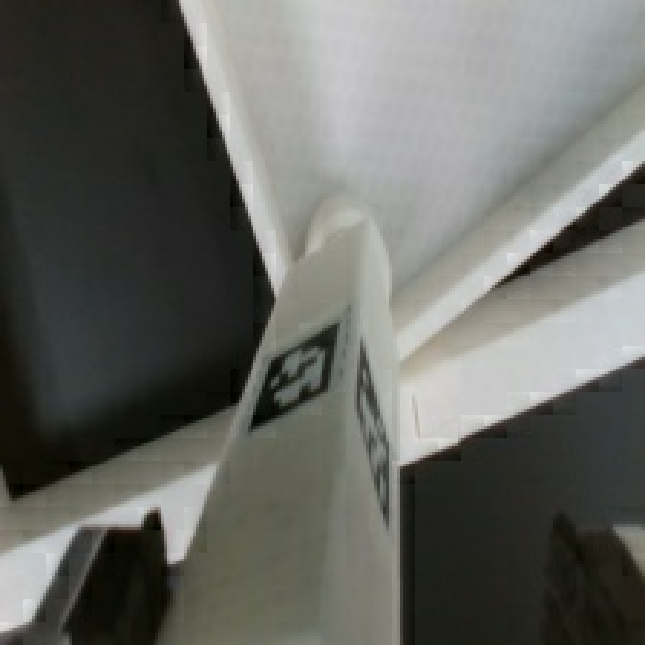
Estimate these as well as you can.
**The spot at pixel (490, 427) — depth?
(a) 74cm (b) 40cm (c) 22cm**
(c)

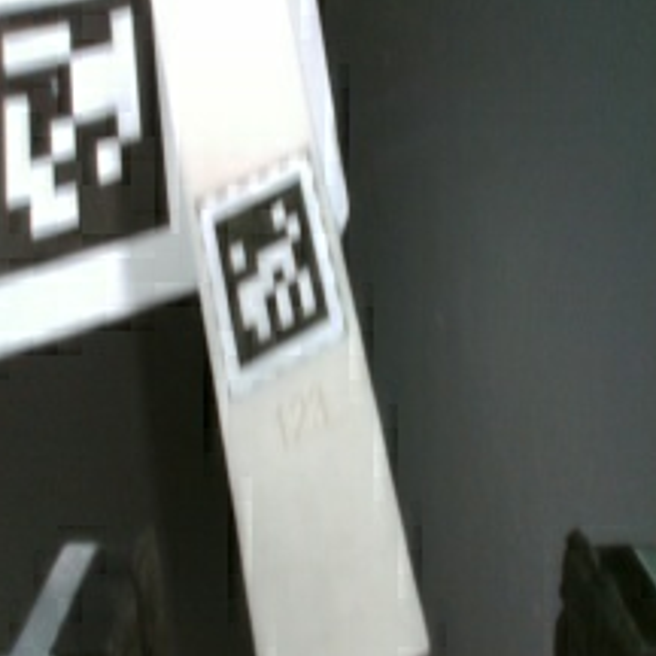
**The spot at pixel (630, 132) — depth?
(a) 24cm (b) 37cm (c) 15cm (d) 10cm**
(c)

